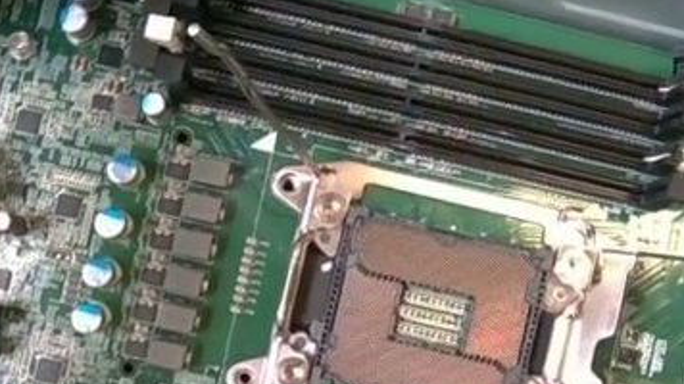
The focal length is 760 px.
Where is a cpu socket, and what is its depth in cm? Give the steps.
Location: (406, 313)
Edge pixels: (284, 286), (592, 354)
Span in the image = √((592 − 284)² + (354 − 286)²) = 315 px
Actual span ≈ 8.5 cm
Distance = focal length × actual span / span in the image = 760 × 8.5 / 315 = 20.5 cm
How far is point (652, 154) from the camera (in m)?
0.21
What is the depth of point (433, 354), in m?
0.21
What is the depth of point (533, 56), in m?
0.21
